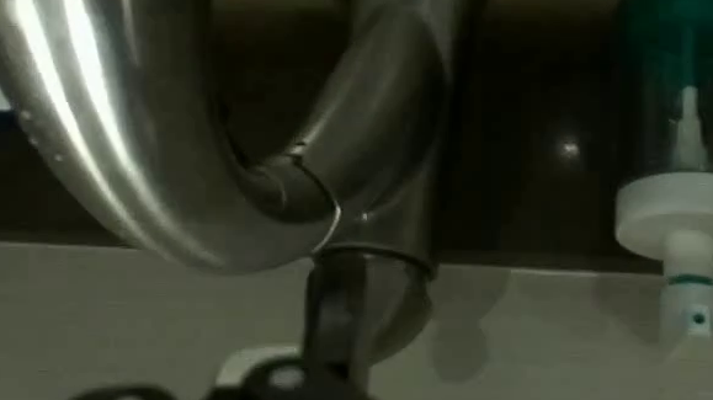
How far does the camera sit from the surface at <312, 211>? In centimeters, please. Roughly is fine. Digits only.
25
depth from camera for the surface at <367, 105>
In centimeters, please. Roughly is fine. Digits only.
32
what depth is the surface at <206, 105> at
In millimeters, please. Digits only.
189
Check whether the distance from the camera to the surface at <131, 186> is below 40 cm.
yes
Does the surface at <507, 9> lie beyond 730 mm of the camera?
no
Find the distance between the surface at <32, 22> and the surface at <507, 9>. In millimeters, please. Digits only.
290
